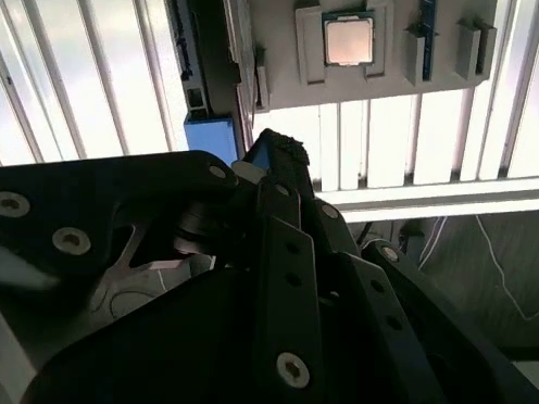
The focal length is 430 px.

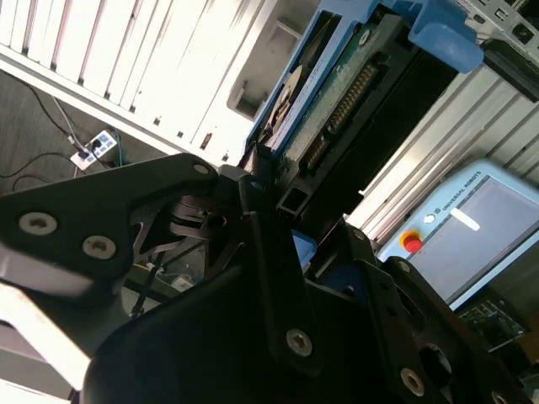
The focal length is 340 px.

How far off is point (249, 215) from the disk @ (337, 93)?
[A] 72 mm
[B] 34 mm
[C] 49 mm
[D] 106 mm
C
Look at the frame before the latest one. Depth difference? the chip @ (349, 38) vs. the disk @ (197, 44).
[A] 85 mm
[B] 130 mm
B
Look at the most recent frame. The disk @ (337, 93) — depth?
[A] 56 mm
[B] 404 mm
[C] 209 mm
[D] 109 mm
D
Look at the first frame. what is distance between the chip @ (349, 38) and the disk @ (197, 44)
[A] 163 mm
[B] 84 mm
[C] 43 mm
A
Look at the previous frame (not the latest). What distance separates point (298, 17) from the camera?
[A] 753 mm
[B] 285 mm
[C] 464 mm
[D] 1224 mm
B
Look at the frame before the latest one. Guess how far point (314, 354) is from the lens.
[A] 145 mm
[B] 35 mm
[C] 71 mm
C
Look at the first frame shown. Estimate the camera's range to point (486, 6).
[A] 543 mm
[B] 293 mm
B
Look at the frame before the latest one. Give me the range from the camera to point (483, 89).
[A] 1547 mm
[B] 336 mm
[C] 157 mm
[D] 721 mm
B
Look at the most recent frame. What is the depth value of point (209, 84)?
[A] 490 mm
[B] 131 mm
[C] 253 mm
A
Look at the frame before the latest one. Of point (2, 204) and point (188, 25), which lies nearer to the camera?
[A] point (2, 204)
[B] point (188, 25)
A
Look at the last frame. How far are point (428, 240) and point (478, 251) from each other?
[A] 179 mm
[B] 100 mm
B
